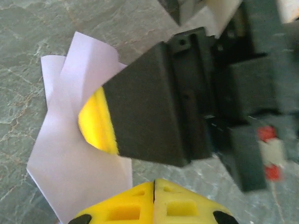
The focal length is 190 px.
> How far is the paper at x=74, y=167 displaced sideways from the gripper fingers?
The horizontal offset in the image from the tool tip to the paper at x=74, y=167 is 5.0 cm left.
> How much reach is still needed along the approach axis to get level with the paper at x=74, y=167?
Along where the gripper points, the separation between its tips and the paper at x=74, y=167 is 2.1 cm.
